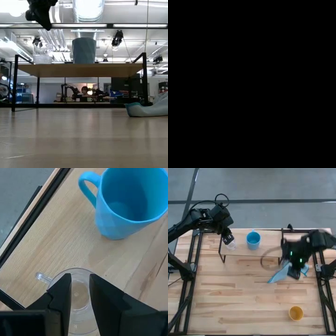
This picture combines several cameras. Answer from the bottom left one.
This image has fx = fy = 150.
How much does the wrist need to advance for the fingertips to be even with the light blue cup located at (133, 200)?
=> ~15.7 centimetres
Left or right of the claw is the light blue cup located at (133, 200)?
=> Right
